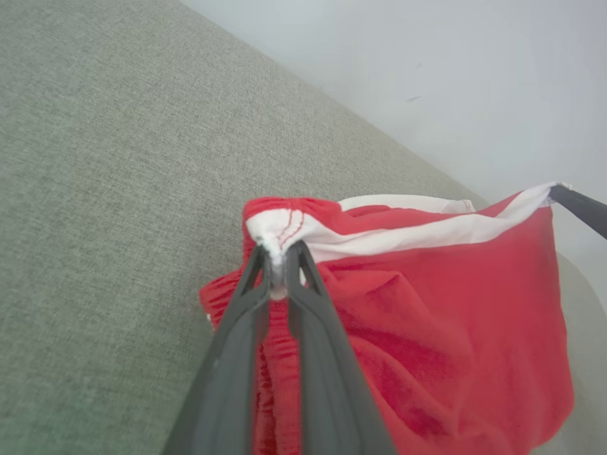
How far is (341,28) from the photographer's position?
0.405 m

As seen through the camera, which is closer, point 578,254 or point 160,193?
point 160,193

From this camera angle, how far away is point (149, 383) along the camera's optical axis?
105 mm

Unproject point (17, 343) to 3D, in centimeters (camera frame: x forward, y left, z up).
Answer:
(8.8, 9.3, -3.8)

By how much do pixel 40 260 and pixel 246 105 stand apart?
0.522ft

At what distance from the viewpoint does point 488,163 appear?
55.9cm

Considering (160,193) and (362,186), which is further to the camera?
(362,186)

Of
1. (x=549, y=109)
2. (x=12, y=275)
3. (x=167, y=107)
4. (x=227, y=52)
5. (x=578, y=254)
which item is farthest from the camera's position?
(x=578, y=254)

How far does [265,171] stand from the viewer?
7.48 inches

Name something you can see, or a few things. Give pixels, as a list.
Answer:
- garment [426,316]

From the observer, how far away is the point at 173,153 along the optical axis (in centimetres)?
15.7

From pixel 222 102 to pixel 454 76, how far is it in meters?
0.384

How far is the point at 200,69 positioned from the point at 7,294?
17.5 centimetres

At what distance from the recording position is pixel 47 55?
0.142m

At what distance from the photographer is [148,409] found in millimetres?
101

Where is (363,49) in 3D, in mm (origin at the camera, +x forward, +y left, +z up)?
(425, -80, 237)

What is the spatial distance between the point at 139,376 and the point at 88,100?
5.21 inches

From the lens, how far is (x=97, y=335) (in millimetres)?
102
